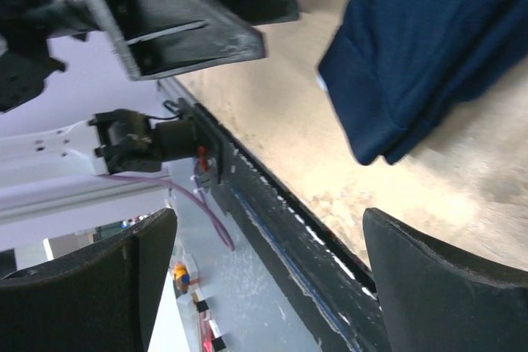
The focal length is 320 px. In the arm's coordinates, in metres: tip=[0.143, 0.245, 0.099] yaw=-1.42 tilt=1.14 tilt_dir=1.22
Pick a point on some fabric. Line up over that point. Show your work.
Fabric: at (419, 54)
Where the gripper would land: (404, 176)
Gap right in the image ≈ 0.019 m
Gap up in the image ≈ 0.069 m
Image right, in the arm's axes = (cos(yaw), sin(yaw)) = (cos(-1.42), sin(-1.42)) = (0.150, -0.989)
Image up, in the arm's axes = (-sin(yaw), cos(yaw)) = (0.989, 0.150)
Move = gap right × image right + gap up × image up = 0.019 × (0.150, -0.989) + 0.069 × (0.989, 0.150) = (0.071, -0.008) m
Target = tip + move = (0.143, 0.245) + (0.071, -0.008) = (0.214, 0.237) m
Distance to move = √(0.071² + (-0.008)²) = 0.071 m
Lined up before the move (within 0.02 m)? 0.071 ≥ 0.02, so no
